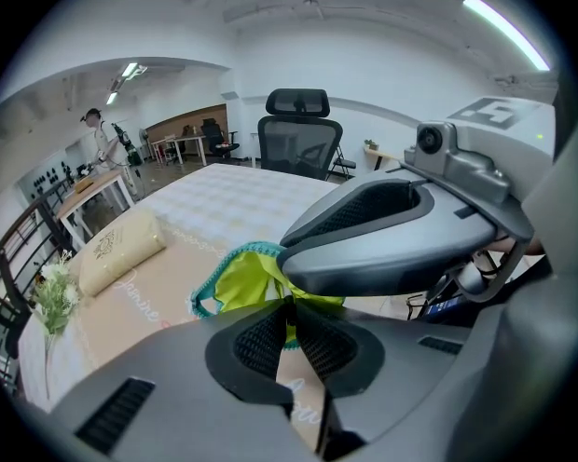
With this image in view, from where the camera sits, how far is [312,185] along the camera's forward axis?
50.6 centimetres

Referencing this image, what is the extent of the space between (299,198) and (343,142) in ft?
9.37

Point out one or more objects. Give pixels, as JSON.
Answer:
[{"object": "pencil pouch", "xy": [242, 279]}]

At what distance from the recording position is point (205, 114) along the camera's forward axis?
2761mm

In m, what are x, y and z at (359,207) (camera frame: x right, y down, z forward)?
(0.055, -0.019, 0.102)

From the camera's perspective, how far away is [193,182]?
0.50m

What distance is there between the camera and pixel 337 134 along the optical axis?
739mm

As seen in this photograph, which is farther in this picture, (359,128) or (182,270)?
(359,128)

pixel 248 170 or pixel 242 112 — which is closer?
pixel 248 170

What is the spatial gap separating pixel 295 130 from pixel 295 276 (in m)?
0.95

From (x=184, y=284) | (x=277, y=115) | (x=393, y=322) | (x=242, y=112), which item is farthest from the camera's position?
(x=242, y=112)

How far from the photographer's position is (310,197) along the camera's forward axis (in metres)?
0.44

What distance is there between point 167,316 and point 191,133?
503.9 cm

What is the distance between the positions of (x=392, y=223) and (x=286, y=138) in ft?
3.10

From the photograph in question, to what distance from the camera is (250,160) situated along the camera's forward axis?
322.4 centimetres

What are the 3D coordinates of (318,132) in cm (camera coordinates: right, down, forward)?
(18.0, -60.3, 75.1)

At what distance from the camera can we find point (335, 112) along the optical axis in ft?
7.10

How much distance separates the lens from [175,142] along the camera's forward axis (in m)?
2.97
